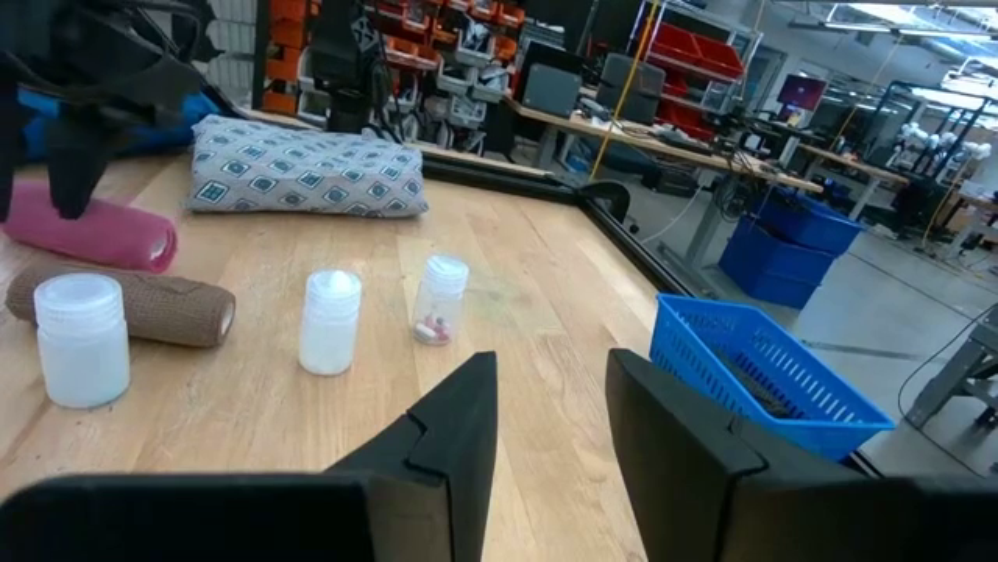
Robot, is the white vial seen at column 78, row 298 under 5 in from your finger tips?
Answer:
No.
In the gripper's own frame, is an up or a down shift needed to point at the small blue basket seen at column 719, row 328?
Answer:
Move the gripper down.
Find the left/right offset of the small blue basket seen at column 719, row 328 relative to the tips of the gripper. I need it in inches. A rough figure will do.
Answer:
7 in right or so.
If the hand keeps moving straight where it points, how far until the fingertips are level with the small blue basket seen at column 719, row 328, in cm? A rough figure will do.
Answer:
About 31 cm along the axis.
